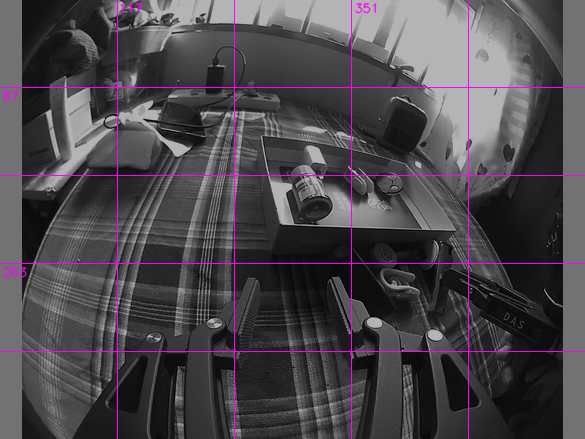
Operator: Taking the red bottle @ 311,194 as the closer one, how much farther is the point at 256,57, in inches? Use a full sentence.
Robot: Measured from the camera, the point at 256,57 sits behind the red bottle @ 311,194 by 9.5 inches.
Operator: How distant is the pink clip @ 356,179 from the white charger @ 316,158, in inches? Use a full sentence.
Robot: In the real scene, the white charger @ 316,158 and the pink clip @ 356,179 are separated by 2.6 inches, point to point.
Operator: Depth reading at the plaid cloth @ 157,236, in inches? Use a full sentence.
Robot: The estimated depth of the plaid cloth @ 157,236 from the camera is 5.9 inches.
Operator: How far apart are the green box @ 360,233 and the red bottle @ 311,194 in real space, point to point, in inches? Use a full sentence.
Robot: The distance of the green box @ 360,233 from the red bottle @ 311,194 is about 2.1 inches.
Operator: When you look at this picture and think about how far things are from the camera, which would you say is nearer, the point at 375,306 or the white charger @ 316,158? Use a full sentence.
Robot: Looking at the point at 375,306 and the white charger @ 316,158, what sits nearer the lens is the point at 375,306.
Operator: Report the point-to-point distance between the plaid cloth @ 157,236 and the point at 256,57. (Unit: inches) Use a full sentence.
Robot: The real-world distance between the plaid cloth @ 157,236 and the point at 256,57 is approximately 21.9 inches.
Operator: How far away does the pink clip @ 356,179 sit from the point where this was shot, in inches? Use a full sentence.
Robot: From the lens, the pink clip @ 356,179 is about 10.0 inches away.
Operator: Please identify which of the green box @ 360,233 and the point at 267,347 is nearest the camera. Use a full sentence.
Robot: Weighing the green box @ 360,233 against the point at 267,347 for camera distance, the nearer is the point at 267,347.
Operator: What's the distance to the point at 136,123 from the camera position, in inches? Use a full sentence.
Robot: From the lens, the point at 136,123 is about 6.3 inches away.
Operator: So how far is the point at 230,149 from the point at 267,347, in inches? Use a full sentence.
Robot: The 3D distance between the point at 230,149 and the point at 267,347 comes to 9.4 inches.
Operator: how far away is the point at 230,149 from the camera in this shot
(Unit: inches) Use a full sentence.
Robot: The depth at the point at 230,149 is 10.1 inches.
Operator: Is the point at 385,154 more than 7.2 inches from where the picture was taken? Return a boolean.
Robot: True
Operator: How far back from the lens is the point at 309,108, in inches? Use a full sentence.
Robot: The depth at the point at 309,108 is 19.7 inches.
